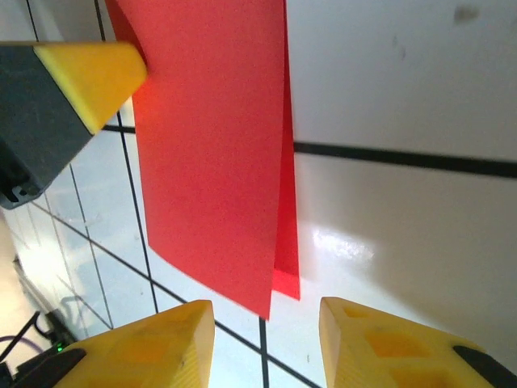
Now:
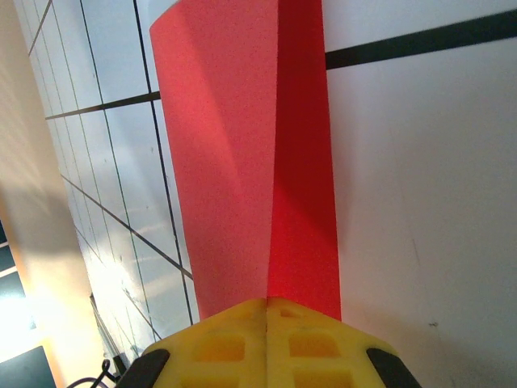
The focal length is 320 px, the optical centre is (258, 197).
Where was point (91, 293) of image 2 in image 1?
[16, 257]
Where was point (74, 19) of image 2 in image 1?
out of view
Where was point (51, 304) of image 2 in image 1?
out of view
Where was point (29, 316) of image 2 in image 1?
out of view
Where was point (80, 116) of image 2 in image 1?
out of view
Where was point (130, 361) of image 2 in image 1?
[65, 309]
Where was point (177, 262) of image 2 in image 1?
[115, 123]
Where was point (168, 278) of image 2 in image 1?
[106, 155]
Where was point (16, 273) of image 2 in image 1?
out of view
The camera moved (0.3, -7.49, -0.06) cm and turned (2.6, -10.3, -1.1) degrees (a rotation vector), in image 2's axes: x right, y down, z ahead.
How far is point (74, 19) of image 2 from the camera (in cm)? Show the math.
In image 1: out of view, so can't triangulate
Estimated depth ≈ 24.3 cm
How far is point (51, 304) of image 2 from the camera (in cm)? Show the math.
In image 1: out of view, so can't triangulate
Estimated depth ≈ 67.8 cm
